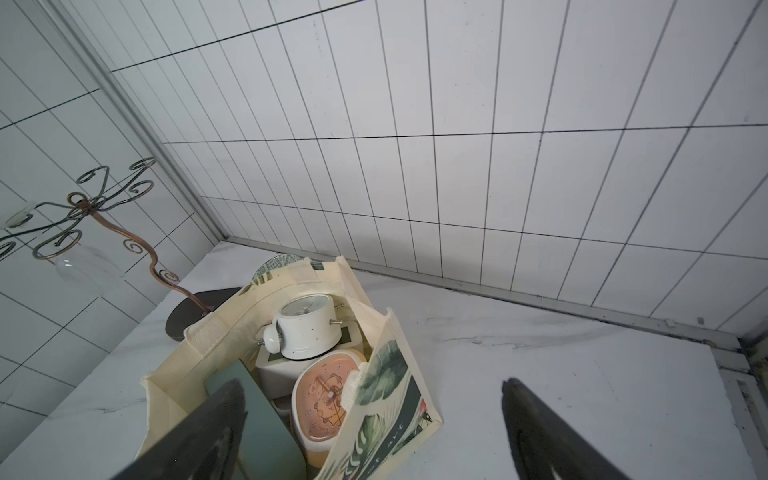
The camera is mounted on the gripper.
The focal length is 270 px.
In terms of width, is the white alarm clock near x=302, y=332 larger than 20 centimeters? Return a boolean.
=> False
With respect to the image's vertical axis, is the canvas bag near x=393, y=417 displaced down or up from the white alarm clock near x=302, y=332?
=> Down.
